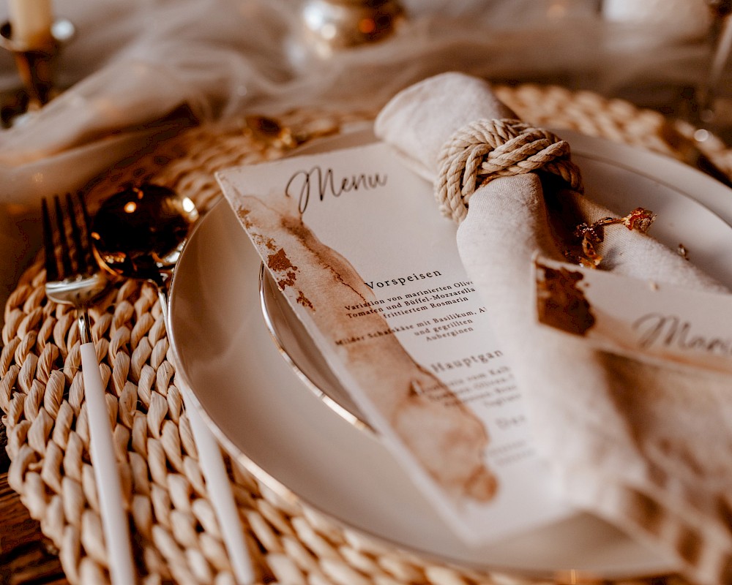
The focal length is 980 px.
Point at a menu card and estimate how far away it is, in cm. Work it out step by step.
Location: (401, 330)
Endpoints: (293, 157), (527, 529)
Size in pixels = sqrt((527 - 293)^2 + (529 - 157)^2) = 439 px
Physical size ≈ 15.8 cm
Depth = focal length * physical size / size in pixels = 980 * 15.8 / 439 = 35.3 cm
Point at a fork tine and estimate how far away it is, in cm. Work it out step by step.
Location: (48, 243)
Endpoints: (43, 197), (53, 279)
Size in pixels = sqrt((53 - 43)^2 + (279 - 197)^2) = 83 px
Physical size ≈ 3.6 cm
Depth = focal length * physical size / size in pixels = 980 * 3.6 / 83 = 42.5 cm
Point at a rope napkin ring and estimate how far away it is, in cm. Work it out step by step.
Location: (498, 159)
Endpoints: (438, 175), (568, 143)
Size in pixels = sqrt((568 - 438)^2 + (175 - 143)^2) = 134 px
Physical size ≈ 5.2 cm
Depth = focal length * physical size / size in pixels = 980 * 5.2 / 134 = 38.0 cm
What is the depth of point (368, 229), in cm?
39.5
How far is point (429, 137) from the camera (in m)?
0.412
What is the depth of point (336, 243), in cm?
38.6
